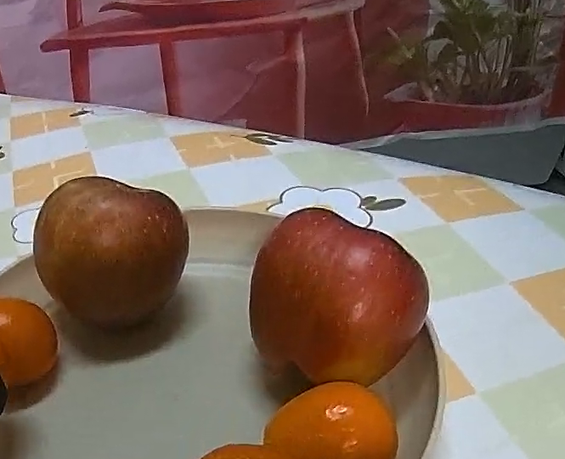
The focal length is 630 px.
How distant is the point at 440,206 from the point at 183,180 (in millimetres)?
150

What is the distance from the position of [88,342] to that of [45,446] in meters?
0.054

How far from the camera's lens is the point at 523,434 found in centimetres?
21.4

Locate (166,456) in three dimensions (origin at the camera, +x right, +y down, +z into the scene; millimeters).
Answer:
(-40, 77, 207)

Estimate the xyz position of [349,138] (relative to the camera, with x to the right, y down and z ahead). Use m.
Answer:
(0.109, -0.150, 1.025)

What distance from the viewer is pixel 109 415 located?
0.732 ft

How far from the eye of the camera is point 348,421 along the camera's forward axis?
0.180m

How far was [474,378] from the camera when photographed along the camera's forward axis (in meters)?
0.240

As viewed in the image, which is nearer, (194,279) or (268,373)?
(268,373)

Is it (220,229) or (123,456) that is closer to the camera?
(123,456)

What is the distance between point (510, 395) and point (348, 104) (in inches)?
31.73

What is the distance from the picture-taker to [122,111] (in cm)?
48.5

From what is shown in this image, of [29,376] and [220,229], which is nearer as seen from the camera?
[29,376]

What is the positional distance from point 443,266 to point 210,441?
0.148 meters

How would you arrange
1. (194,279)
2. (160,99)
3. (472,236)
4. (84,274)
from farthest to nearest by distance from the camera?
(160,99), (472,236), (194,279), (84,274)

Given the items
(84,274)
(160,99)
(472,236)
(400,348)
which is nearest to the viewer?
(400,348)

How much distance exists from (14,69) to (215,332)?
26.60 inches

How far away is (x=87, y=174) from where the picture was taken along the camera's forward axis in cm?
39.1

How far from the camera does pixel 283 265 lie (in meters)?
0.211

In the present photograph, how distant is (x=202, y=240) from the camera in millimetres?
290

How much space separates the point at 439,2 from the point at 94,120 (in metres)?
0.676

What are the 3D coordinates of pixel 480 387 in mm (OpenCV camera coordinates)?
(79, 60, 236)

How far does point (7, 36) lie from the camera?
0.758 m
